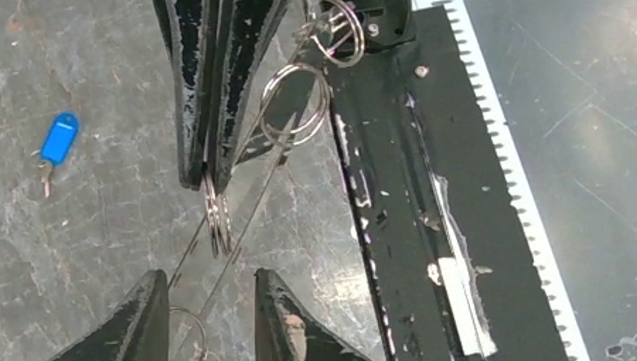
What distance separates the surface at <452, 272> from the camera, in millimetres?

Estimated at 459mm.

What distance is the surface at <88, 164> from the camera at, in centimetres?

48.6cm, roughly.

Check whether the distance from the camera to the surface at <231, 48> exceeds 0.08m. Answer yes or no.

yes

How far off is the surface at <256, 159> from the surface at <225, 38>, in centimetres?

About 37.2cm.

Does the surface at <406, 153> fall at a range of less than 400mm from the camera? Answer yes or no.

no

